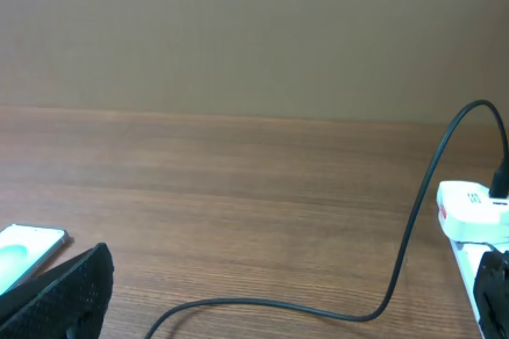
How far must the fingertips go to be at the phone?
Approx. 36 centimetres
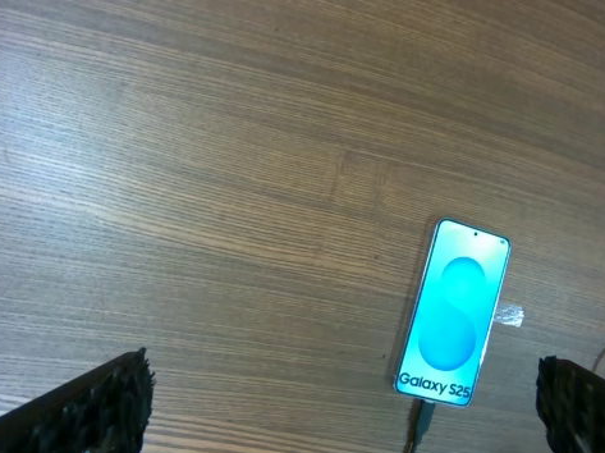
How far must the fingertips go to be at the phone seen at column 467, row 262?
Approx. 27 centimetres
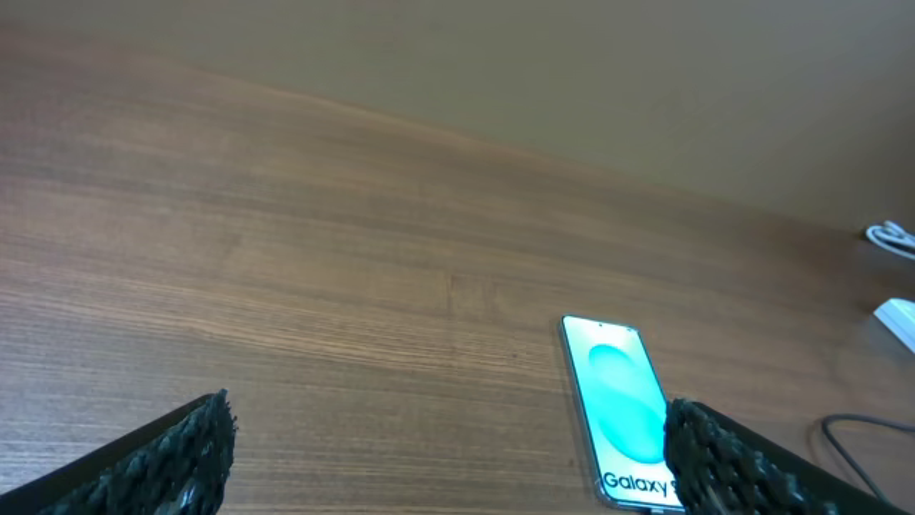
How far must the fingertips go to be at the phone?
Approx. 26 centimetres
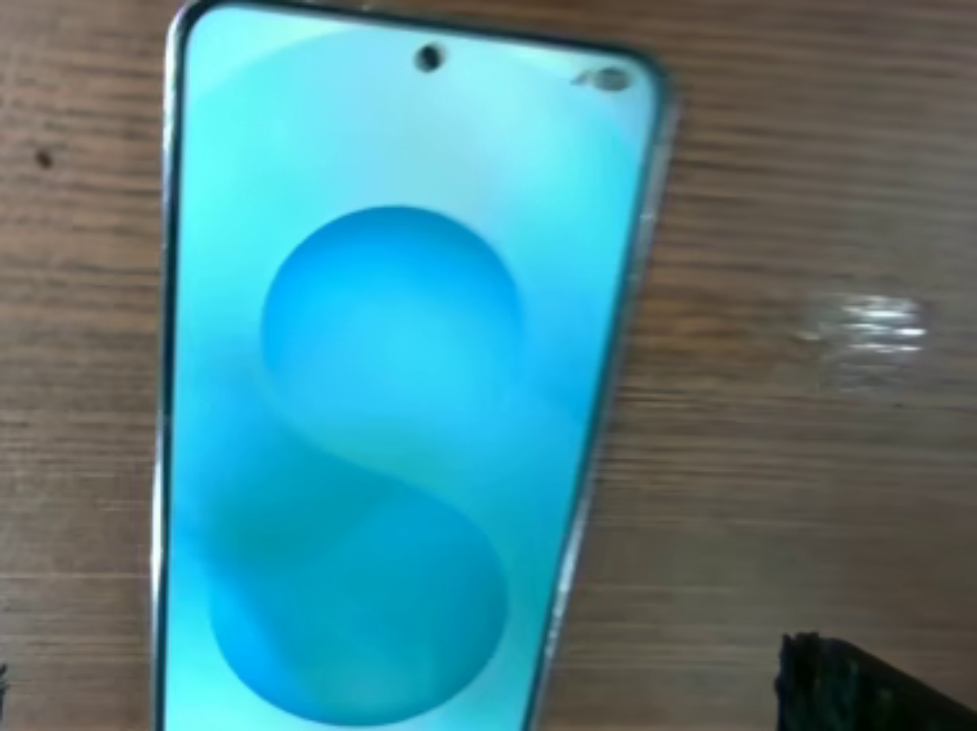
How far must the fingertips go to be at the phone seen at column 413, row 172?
Approx. 7 centimetres
